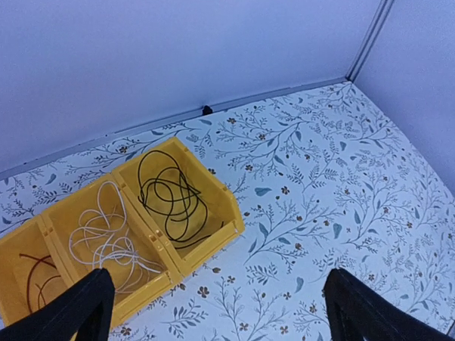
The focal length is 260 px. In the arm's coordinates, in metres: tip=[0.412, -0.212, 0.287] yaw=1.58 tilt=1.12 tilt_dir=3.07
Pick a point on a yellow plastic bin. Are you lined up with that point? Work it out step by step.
Yellow plastic bin: pixel (224, 225)
Going straight down, the gripper lands at: (187, 316)
Error right in the image: about 0.046 m
Error up in the image: about 0.129 m
Image right, in the arm's axes = (cos(yaw), sin(yaw)) = (cos(1.58), sin(1.58)) = (-0.009, 1.000)
Image up, in the arm's axes = (-sin(yaw), cos(yaw)) = (-1.000, -0.009)
Move = error right * image right + error up * image up = 0.046 * (-0.009, 1.000) + 0.129 * (-1.000, -0.009) = (-0.129, 0.045) m
Goal = tip + move = (0.412, -0.212) + (-0.129, 0.045) = (0.283, -0.167) m
Distance to move = sqrt((-0.129)^2 + 0.045^2) = 0.137 m
Lined up (within 0.02 m)? 0.137 >= 0.02, so no
